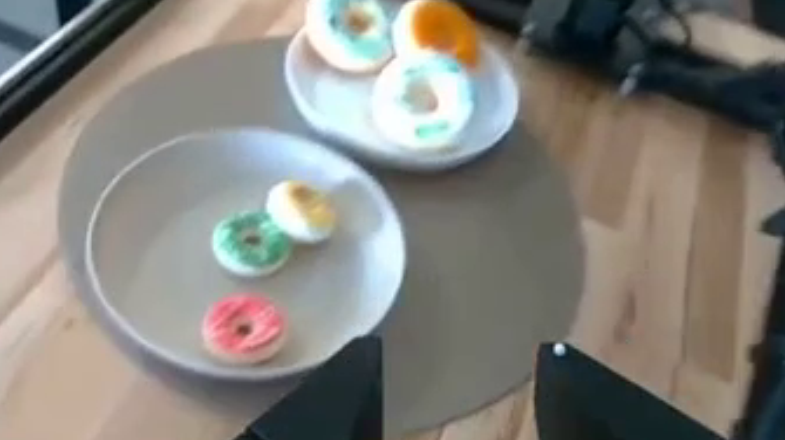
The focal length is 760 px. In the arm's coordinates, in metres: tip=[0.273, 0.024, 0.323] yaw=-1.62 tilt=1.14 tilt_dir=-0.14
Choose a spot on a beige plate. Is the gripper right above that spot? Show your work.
Beige plate: pixel (158, 193)
Spot straight below the gripper: below the picture
Error right in the picture ≈ -0.125 m
Error up in the picture ≈ 0.322 m
Picture right, in the arm's axes = (cos(yaw), sin(yaw)) = (cos(-1.62), sin(-1.62)) = (-0.049, -0.999)
Picture up, in the arm's axes = (-sin(yaw), cos(yaw)) = (0.999, -0.049)
Move = error right × picture right + error up × picture up = -0.125 × (-0.049, -0.999) + 0.322 × (0.999, -0.049) = (0.328, 0.109) m
Goal = tip + move = (0.273, 0.024) + (0.328, 0.109) = (0.601, 0.133) m
Length of the move = √(0.328² + 0.109²) = 0.346 m
Lined up (within 0.02 m)? 0.346 ≥ 0.02, so no
